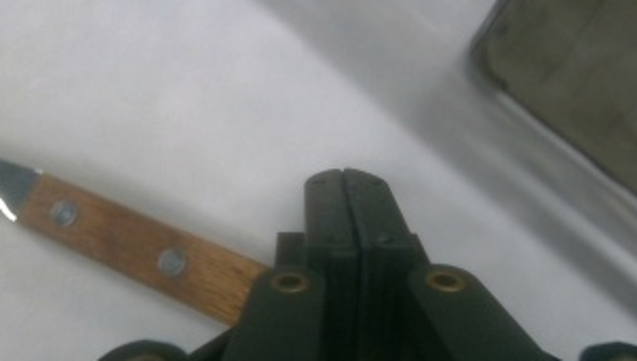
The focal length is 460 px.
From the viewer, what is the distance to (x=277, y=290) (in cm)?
6.7

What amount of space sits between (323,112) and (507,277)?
0.061 meters

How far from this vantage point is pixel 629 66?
0.281 ft

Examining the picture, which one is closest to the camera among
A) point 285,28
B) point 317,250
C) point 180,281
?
point 317,250

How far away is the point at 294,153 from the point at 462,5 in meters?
0.062

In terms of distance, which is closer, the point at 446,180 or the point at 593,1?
the point at 593,1

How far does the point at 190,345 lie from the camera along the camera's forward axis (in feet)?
0.351

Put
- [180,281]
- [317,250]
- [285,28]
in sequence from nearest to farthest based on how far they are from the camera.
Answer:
[317,250], [180,281], [285,28]

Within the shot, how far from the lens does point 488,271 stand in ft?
0.368

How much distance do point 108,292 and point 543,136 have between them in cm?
11.6

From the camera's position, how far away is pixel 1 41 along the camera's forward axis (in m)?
0.123

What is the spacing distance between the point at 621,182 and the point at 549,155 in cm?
1.7

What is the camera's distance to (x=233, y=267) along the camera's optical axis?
92 millimetres

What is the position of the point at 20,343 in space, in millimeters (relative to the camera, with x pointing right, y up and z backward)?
(-72, -39, -107)

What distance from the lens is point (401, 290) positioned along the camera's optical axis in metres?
0.072

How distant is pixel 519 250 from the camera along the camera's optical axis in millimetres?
113

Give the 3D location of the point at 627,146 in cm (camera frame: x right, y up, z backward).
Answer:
(6.8, 0.7, -10.3)

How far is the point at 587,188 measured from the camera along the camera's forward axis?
0.383 feet

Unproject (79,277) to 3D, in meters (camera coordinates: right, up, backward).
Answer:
(-0.059, -0.024, -0.110)

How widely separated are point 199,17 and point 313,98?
39 mm

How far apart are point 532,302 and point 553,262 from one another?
0.011 meters

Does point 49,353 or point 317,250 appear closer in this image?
point 317,250

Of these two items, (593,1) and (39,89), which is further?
(39,89)
